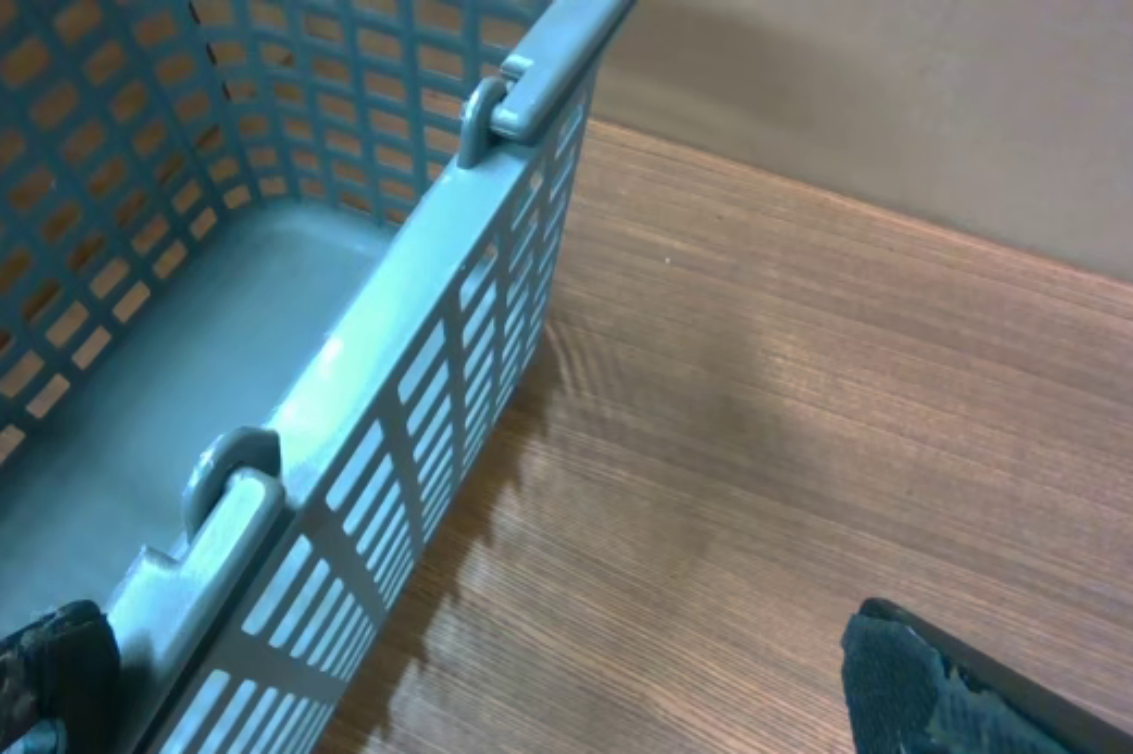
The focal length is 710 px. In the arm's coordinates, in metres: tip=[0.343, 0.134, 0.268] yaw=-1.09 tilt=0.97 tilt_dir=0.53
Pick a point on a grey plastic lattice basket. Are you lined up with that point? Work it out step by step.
Grey plastic lattice basket: at (88, 166)
Spot straight below the gripper: (517, 745)
Gap right in the picture ≈ -0.220 m
Gap up in the picture ≈ 0.264 m
Picture right, in the arm's axes = (cos(yaw), sin(yaw)) = (cos(-1.09), sin(-1.09)) = (0.462, -0.887)
Picture up, in the arm's axes = (-sin(yaw), cos(yaw)) = (0.887, 0.462)
Move = gap right × picture right + gap up × picture up = -0.220 × (0.462, -0.887) + 0.264 × (0.887, 0.462) = (0.133, 0.317) m
Target = tip + move = (0.343, 0.134) + (0.133, 0.317) = (0.476, 0.451) m
Length of the move = √(0.133² + 0.317²) = 0.344 m
Lined up (within 0.02 m)? 0.344 ≥ 0.02, so no
